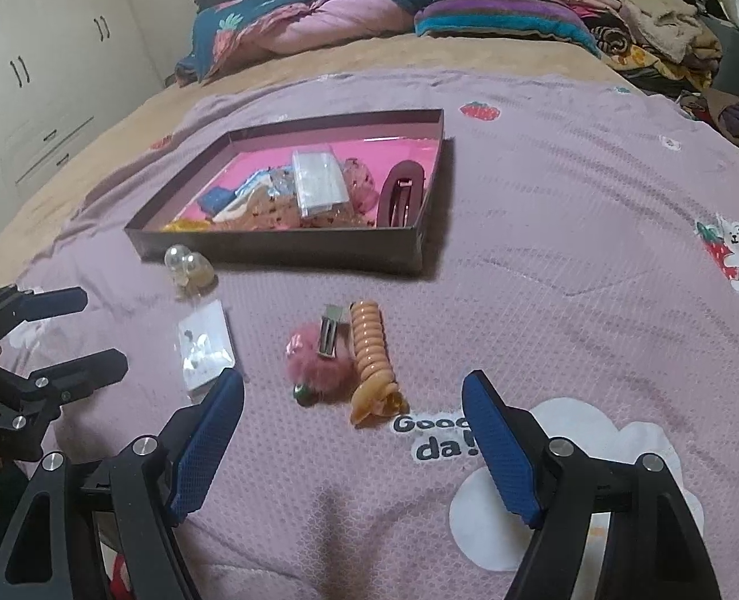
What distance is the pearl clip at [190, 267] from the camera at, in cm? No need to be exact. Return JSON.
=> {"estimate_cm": 25}
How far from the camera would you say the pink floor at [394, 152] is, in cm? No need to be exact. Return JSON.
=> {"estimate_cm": 36}
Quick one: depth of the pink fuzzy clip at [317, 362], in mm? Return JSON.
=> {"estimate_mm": 179}
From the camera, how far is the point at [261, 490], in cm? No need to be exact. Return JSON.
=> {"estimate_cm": 16}
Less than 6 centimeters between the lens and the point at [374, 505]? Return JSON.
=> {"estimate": false}
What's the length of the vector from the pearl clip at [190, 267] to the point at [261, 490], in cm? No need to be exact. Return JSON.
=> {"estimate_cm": 18}
